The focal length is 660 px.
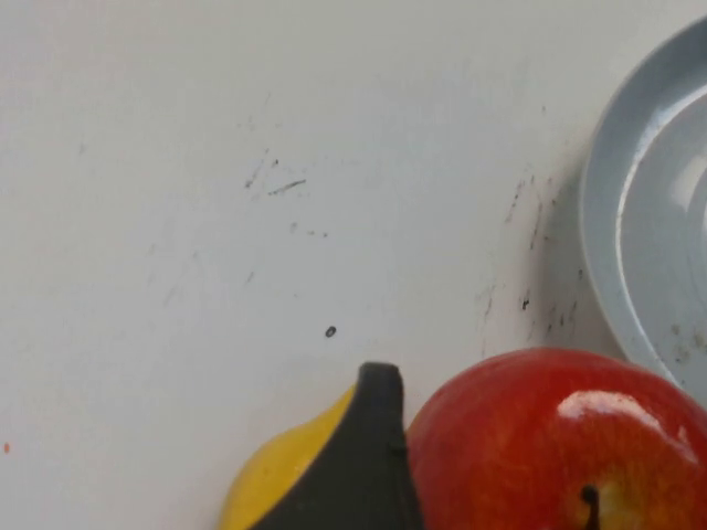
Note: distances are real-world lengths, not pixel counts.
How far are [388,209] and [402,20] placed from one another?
8.8cm

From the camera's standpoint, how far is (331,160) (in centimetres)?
25.7

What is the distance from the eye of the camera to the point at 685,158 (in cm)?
22.5

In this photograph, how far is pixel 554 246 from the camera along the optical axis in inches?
8.74

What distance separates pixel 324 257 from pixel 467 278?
5.2 centimetres

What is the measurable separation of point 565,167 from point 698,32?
0.200 feet

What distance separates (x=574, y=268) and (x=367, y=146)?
90 mm

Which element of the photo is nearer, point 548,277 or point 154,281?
point 548,277

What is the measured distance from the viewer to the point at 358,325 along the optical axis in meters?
0.228

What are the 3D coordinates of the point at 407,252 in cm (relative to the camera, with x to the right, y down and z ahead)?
(2.0, -0.8, 23.5)

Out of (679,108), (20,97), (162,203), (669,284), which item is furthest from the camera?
(20,97)

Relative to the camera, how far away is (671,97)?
0.761 ft

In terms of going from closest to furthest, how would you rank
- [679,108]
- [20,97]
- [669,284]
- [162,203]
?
[669,284] < [679,108] < [162,203] < [20,97]

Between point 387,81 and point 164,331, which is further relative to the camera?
point 387,81

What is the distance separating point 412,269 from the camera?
232 millimetres

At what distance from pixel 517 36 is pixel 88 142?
0.595 feet

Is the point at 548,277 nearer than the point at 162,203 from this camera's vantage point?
Yes

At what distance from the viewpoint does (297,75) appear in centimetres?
27.7

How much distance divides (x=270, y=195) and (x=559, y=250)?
108mm

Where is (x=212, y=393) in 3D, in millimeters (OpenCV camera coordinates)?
(-47, 41, 228)

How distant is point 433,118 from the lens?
25.5 centimetres

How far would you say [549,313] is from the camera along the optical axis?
215 millimetres

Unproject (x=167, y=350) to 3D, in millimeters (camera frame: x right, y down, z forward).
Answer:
(-65, 27, 238)
